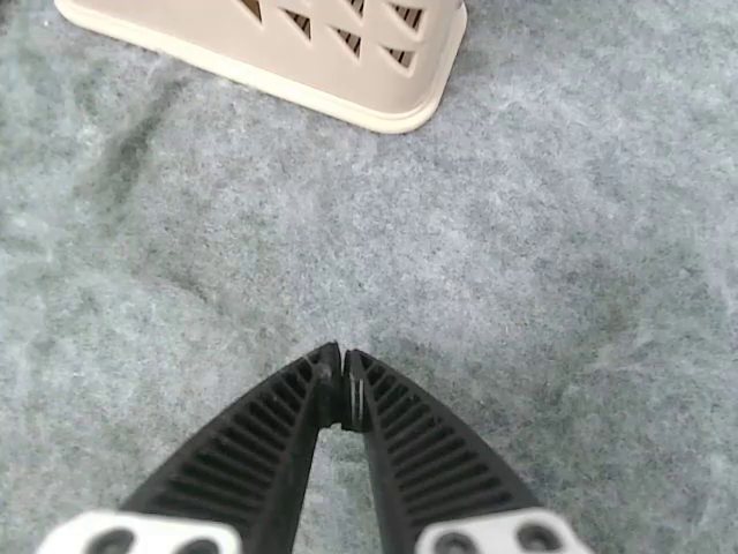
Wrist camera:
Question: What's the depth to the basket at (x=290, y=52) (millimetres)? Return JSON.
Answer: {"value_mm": 166}

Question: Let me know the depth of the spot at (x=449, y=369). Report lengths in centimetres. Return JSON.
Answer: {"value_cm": 16.0}

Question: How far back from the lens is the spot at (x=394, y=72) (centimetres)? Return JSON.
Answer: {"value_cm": 15.9}

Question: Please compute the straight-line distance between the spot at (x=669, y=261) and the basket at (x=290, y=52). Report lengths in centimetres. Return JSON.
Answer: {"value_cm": 14.3}

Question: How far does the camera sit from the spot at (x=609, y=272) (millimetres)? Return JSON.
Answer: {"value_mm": 175}

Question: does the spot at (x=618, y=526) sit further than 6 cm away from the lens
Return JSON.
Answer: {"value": true}

